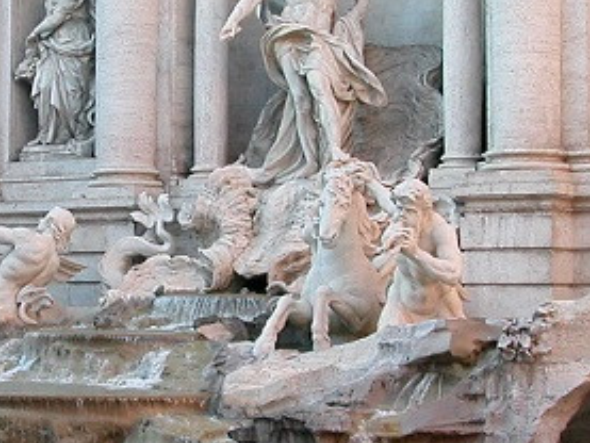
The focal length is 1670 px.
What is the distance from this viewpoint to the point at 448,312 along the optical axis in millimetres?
13469

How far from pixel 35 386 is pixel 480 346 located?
13.1ft

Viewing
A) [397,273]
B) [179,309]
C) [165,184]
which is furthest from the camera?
[165,184]

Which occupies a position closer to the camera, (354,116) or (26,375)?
(26,375)

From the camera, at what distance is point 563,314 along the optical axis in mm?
11850

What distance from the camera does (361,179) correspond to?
46.8 ft

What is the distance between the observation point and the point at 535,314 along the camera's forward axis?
1191cm

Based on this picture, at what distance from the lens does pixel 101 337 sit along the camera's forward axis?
14.7 meters

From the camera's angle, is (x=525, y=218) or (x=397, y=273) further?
(x=525, y=218)

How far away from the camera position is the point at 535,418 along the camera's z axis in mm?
11658

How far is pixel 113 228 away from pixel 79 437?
22.2 ft

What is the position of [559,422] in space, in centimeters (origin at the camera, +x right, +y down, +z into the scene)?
(184, 141, 1179)

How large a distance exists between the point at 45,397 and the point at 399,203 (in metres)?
3.17

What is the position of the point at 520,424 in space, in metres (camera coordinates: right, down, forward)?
(1.56, 1.41, 11.68)

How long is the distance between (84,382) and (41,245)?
2908 millimetres

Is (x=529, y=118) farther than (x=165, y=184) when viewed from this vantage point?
No

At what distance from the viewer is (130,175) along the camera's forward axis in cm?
1935

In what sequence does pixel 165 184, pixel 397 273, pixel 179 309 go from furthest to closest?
1. pixel 165 184
2. pixel 179 309
3. pixel 397 273

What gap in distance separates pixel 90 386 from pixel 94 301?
552cm

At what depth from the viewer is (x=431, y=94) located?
19000 millimetres

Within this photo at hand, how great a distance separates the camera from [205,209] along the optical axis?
17.9 meters

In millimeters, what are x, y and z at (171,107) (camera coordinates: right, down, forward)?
(-1470, -1356, 19803)

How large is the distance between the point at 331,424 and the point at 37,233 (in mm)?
6773
